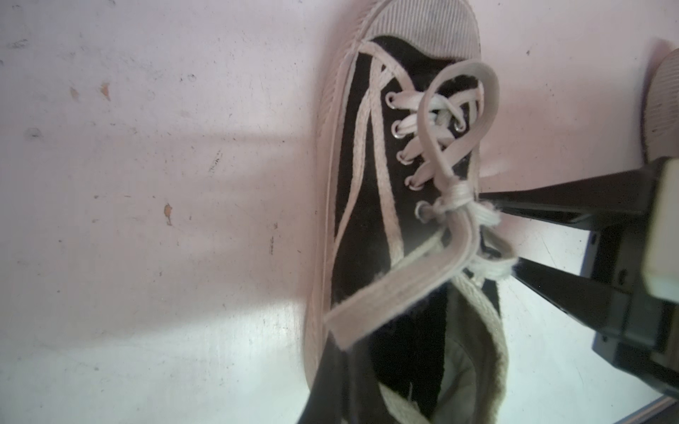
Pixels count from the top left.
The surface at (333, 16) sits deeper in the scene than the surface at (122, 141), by 3.0 centimeters.
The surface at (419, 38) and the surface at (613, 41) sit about 26.9 centimeters from each other.
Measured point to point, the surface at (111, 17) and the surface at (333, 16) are 11.7 centimeters apart.
